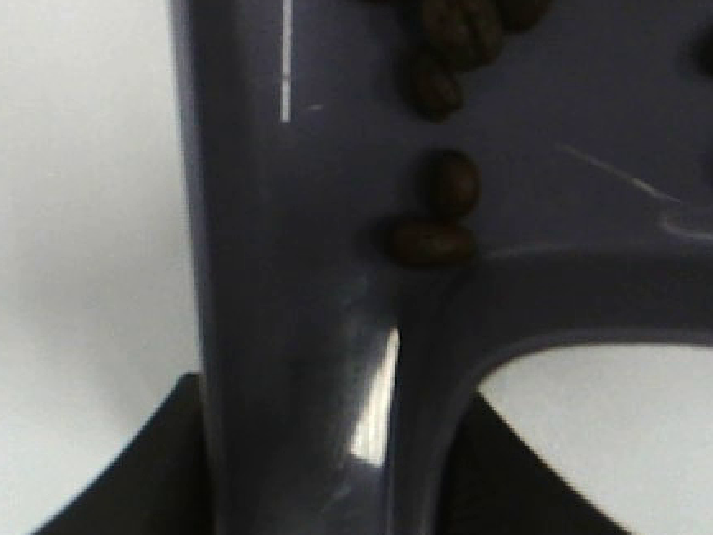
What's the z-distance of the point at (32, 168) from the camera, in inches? The depth is 4.5 in.
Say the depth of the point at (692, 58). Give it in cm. Approximately 11.2 cm.
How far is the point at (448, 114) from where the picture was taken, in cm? About 11.6 cm from the camera.
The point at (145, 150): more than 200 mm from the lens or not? No
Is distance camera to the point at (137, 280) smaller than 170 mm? Yes
